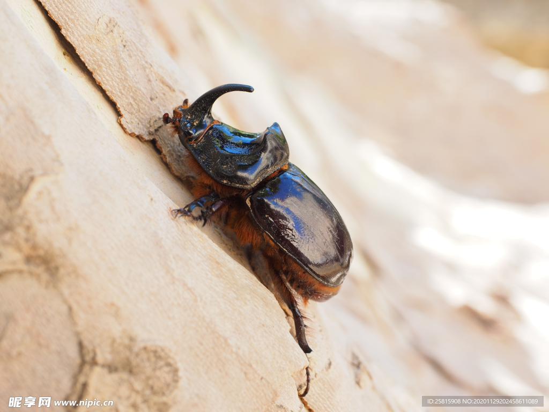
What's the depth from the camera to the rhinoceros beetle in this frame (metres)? Around 0.069 m
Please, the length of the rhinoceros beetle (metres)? Around 0.035 m
